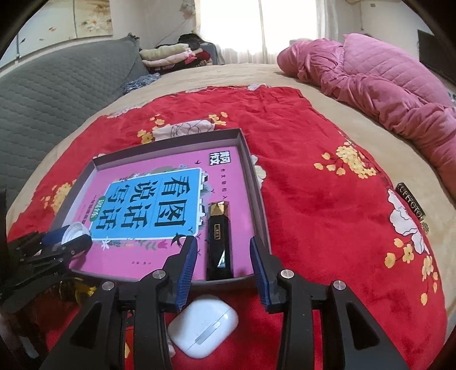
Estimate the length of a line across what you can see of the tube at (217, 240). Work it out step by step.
True span ≈ 2.1 cm
Edges: (206, 241), (230, 240)
Apparent span = √((230 − 206)² + (241 − 240)²) = 24 px
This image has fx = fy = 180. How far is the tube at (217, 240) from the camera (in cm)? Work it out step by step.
Distance = focal length × true span ÷ apparent span = 180 × 2.1 ÷ 24 = 15.8 cm
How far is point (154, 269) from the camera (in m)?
0.153
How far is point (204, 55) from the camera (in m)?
1.676
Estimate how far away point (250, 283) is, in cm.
12.4
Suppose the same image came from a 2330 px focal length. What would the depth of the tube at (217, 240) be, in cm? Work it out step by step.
Distance = focal length × true span ÷ apparent span = 2330 × 2.1 ÷ 24 = 203.9 cm
